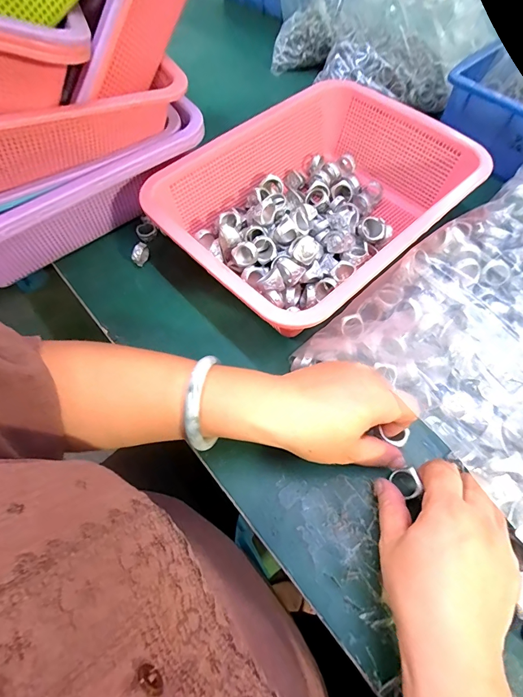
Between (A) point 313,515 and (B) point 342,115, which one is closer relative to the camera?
(A) point 313,515

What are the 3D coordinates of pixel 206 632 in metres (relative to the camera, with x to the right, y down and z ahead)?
(-0.029, 0.152, 0.198)

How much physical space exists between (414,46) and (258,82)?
351 mm

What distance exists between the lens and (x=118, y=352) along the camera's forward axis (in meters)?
0.271

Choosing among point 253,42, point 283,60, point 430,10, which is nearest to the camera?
point 430,10

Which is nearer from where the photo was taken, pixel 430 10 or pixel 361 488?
pixel 361 488

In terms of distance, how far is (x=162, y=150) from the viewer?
363 millimetres

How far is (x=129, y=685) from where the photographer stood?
0.500 ft

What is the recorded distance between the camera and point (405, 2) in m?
0.523

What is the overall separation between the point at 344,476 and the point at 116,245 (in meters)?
0.343

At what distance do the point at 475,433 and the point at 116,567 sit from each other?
273mm

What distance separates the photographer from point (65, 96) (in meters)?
0.299

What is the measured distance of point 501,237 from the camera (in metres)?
0.363

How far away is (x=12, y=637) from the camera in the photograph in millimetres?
141

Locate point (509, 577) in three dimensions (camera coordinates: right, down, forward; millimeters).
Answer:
(142, 131, 213)

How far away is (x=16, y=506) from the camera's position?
0.173m

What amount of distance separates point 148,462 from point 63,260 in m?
0.277

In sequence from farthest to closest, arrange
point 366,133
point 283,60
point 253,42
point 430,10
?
1. point 253,42
2. point 283,60
3. point 430,10
4. point 366,133

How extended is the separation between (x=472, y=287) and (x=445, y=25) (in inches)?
15.30

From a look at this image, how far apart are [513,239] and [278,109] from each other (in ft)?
0.919

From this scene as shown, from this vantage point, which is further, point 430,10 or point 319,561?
point 430,10

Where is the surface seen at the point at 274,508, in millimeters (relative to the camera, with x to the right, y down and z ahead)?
(10, 126, 292)

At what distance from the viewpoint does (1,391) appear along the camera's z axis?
22.3cm
